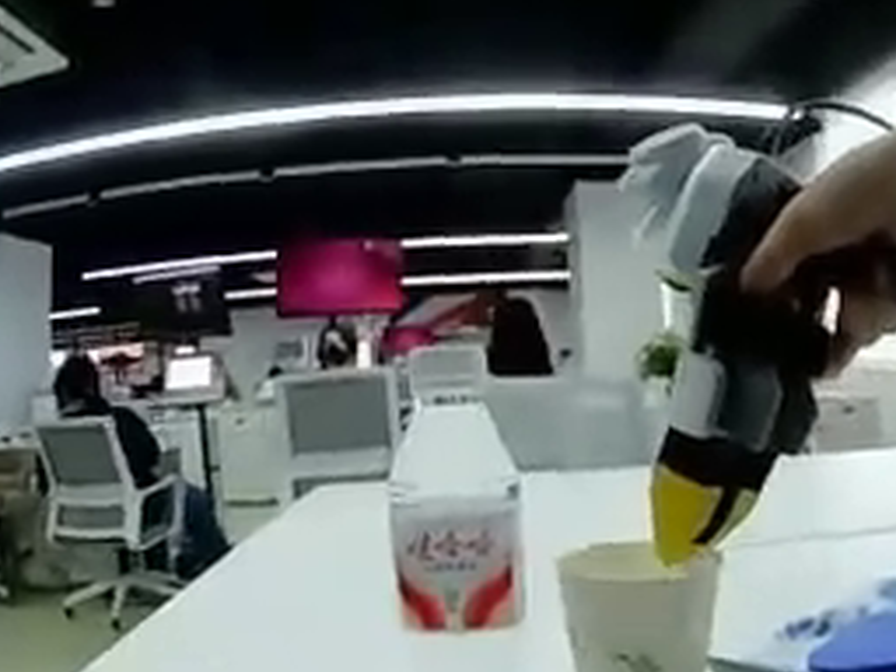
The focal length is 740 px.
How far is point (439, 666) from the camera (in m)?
0.29
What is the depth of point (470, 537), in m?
0.28
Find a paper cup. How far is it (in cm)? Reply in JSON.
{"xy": [638, 617], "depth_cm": 28.4}
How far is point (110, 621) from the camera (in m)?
2.75
